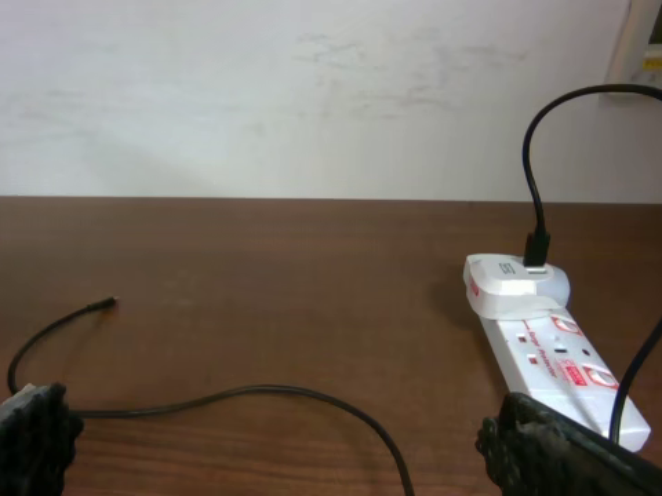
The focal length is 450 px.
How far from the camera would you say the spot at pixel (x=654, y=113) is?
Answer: Roughly 58.0 cm
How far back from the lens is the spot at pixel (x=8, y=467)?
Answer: Roughly 7.0 cm
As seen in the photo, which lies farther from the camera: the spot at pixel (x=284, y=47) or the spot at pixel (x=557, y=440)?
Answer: The spot at pixel (x=284, y=47)
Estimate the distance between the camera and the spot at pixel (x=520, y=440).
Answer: Roughly 8.9 cm
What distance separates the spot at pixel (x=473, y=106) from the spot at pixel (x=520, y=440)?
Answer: Roughly 54.8 cm
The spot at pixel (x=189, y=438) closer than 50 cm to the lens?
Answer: Yes
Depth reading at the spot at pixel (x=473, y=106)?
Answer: Roughly 57.4 cm
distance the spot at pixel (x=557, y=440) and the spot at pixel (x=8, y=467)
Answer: Roughly 9.2 cm
